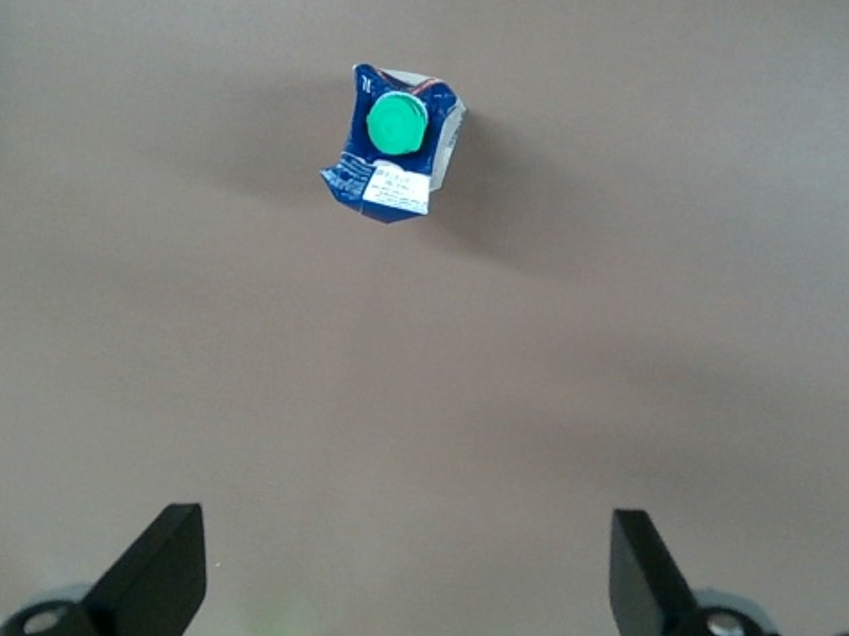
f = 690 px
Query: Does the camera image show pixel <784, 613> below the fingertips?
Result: yes
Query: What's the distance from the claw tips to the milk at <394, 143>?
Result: 24.6 centimeters
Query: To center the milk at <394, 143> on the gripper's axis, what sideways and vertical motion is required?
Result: left by 2.3 centimeters, up by 10.5 centimeters
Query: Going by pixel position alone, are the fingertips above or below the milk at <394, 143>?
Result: below
